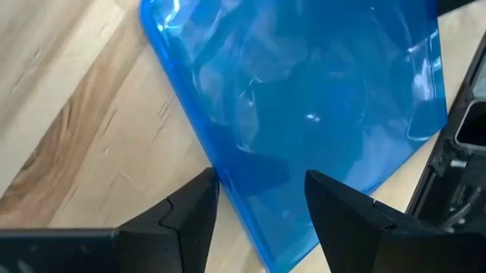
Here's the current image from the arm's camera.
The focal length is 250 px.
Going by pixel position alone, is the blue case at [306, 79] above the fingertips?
Yes
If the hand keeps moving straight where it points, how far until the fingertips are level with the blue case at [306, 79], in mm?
24mm
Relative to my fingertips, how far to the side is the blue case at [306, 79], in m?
Right by 0.02m
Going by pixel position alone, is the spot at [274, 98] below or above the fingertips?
Above
